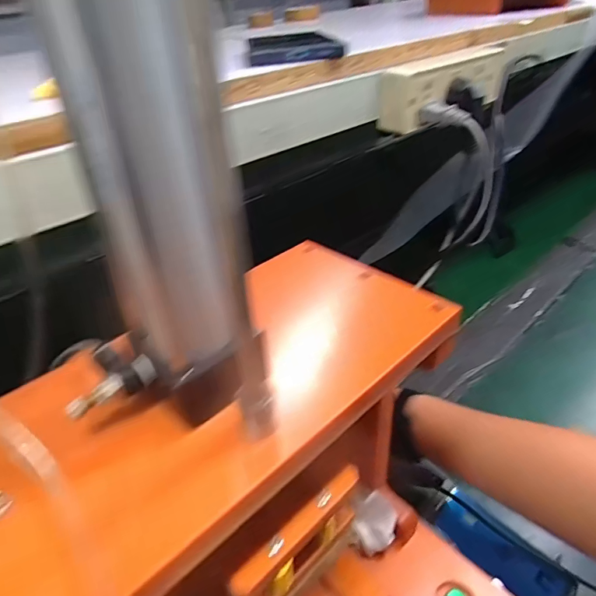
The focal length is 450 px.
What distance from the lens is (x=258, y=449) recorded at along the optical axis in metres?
0.179

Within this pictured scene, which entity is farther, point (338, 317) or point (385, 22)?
point (385, 22)

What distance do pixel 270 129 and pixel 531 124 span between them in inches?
24.86

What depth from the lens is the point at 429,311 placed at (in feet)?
0.803

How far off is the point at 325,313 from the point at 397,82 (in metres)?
0.225

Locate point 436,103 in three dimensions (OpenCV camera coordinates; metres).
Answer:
(0.125, -0.176, 0.404)

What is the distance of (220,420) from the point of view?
19.0 cm

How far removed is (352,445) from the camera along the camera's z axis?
376 mm

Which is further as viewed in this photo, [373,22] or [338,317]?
[373,22]

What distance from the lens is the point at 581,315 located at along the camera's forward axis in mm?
788

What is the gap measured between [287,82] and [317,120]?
4.2 centimetres

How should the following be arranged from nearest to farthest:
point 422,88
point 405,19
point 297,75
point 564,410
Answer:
point 297,75, point 422,88, point 564,410, point 405,19

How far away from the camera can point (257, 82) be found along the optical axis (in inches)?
12.52

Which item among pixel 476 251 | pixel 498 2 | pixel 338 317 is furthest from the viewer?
pixel 476 251

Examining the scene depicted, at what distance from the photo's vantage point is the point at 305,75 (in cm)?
34.0

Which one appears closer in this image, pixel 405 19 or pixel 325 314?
pixel 325 314

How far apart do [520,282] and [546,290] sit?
5.9 cm

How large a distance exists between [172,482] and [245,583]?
55 mm

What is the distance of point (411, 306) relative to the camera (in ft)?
0.828

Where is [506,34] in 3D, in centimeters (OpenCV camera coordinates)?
(23.6, -29.9, 50.7)

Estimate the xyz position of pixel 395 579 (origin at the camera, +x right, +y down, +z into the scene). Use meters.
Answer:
(0.075, 0.215, 0.342)

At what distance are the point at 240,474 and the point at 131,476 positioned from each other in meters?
0.041

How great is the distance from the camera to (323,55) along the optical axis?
1.142 ft
